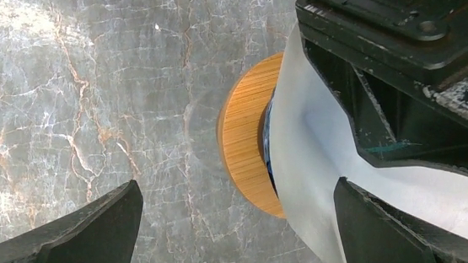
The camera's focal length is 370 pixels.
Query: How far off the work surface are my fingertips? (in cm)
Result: 19.6
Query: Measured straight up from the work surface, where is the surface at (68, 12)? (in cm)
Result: 0.0
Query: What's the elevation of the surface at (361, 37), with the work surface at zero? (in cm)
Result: 26.2
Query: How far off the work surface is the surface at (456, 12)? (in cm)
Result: 27.2
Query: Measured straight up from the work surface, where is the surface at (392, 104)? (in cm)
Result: 24.3
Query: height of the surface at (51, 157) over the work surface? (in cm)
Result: 0.0
